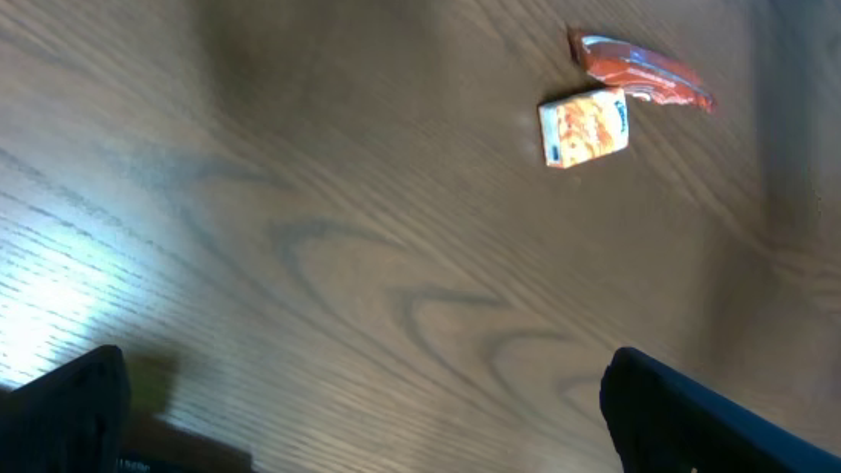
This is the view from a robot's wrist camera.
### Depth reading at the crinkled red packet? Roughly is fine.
Roughly 17 inches

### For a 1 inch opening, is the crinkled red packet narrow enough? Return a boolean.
False

